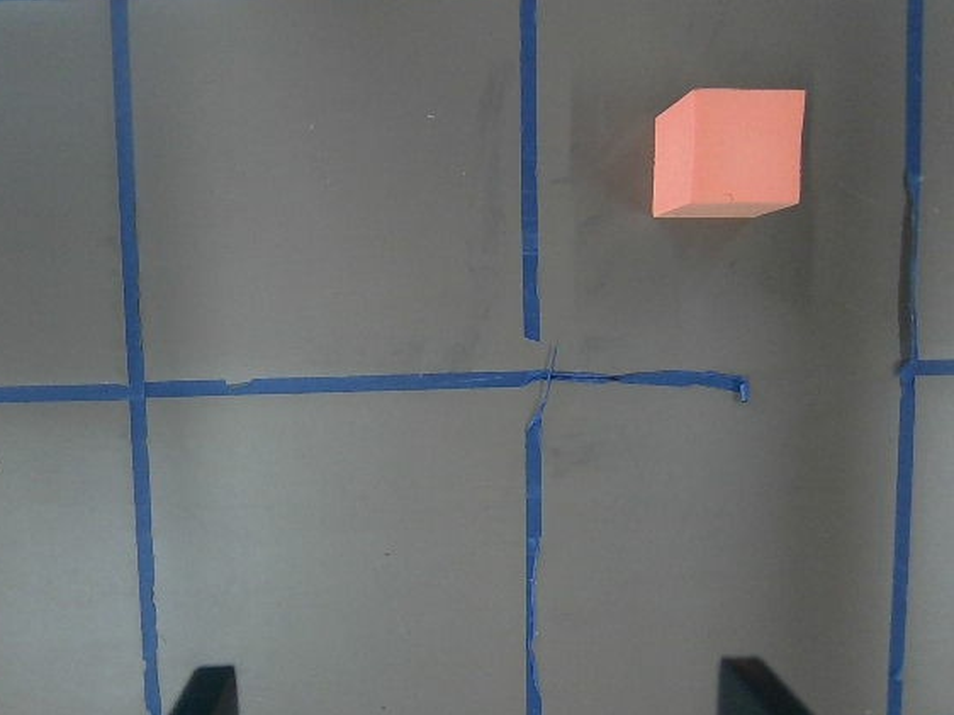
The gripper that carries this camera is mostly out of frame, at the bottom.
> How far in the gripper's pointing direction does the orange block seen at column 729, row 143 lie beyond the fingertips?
27.8 cm
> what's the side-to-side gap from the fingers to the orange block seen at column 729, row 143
right by 15.3 cm
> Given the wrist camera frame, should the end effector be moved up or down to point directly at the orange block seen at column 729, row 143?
up
